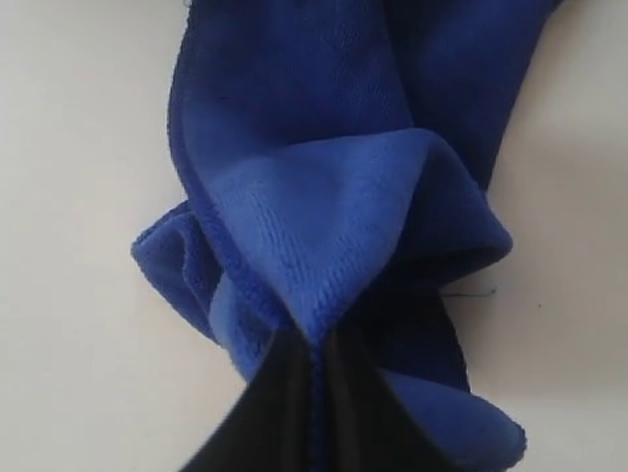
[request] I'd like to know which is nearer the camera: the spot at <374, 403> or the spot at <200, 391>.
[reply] The spot at <374, 403>.
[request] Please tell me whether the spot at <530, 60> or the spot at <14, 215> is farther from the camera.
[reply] The spot at <14, 215>.
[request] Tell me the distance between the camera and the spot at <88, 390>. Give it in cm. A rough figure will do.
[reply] Approximately 31 cm.
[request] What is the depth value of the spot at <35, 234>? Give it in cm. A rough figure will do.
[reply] Approximately 31 cm.
